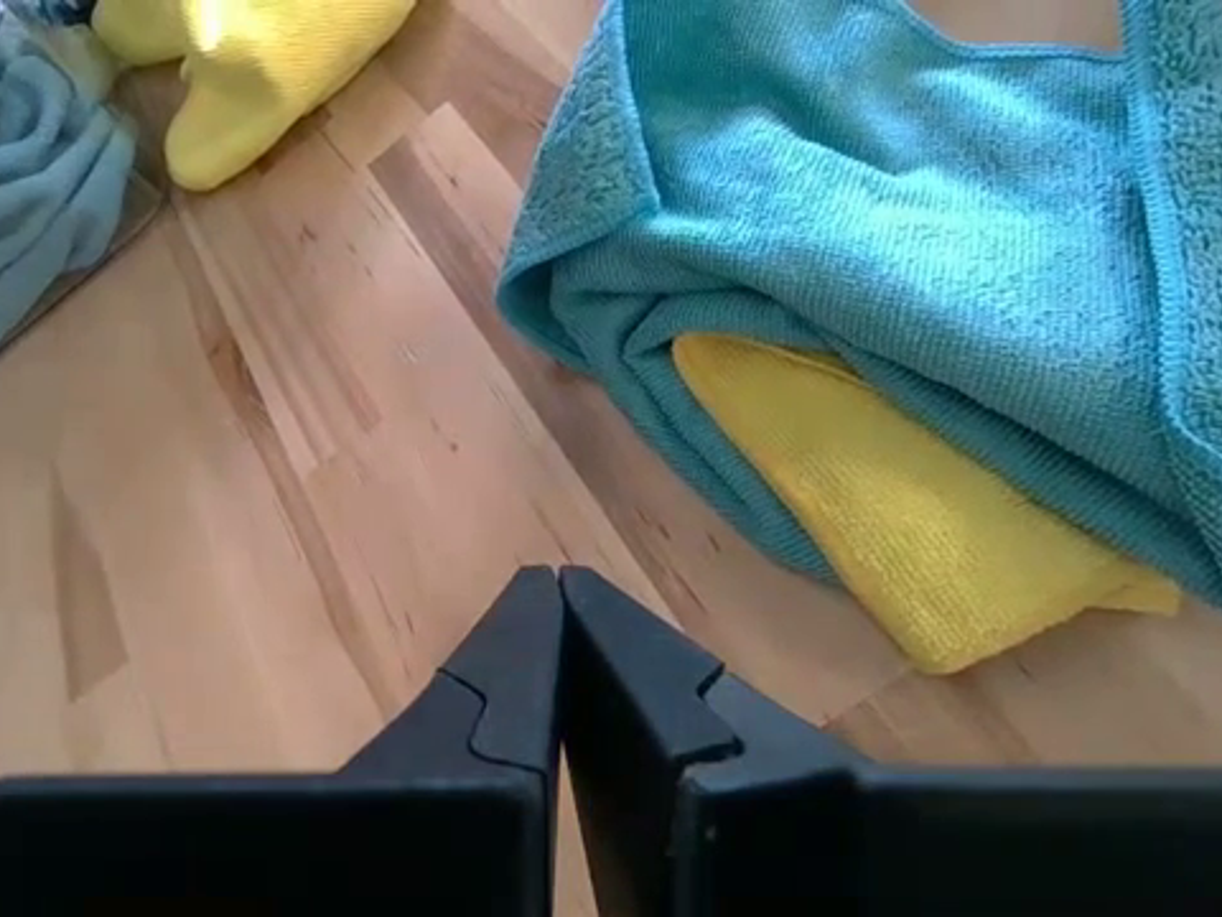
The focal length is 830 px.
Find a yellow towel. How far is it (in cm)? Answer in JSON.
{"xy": [907, 510], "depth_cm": 20.2}
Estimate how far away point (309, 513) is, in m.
0.306
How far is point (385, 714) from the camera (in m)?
0.266
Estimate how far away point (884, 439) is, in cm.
20.9
